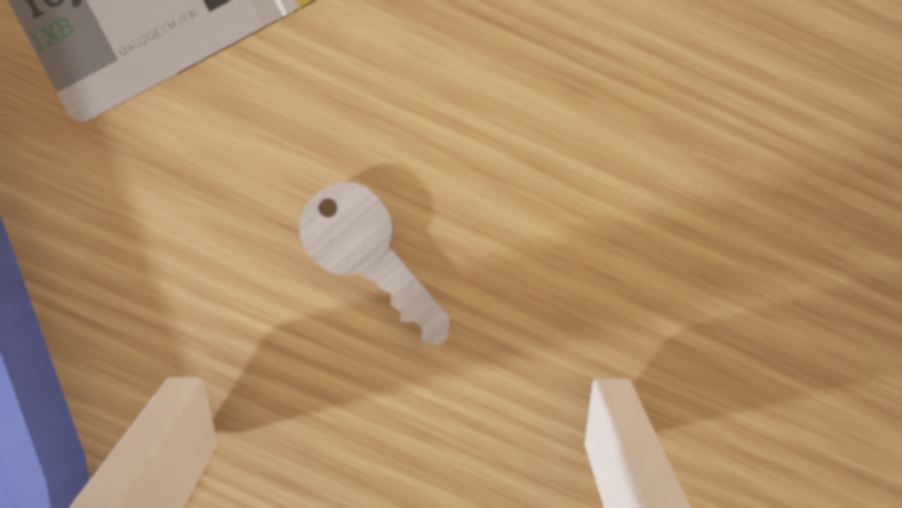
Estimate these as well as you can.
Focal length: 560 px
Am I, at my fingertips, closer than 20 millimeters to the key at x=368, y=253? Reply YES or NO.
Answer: NO
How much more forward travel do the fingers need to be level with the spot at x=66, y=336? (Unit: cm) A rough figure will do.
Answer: 1 centimeter
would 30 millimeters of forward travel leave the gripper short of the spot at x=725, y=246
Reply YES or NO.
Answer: NO
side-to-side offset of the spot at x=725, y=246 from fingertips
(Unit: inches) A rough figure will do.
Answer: 3 inches right
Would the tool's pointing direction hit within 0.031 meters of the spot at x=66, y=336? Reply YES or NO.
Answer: NO
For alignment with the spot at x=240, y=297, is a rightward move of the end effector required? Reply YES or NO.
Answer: NO
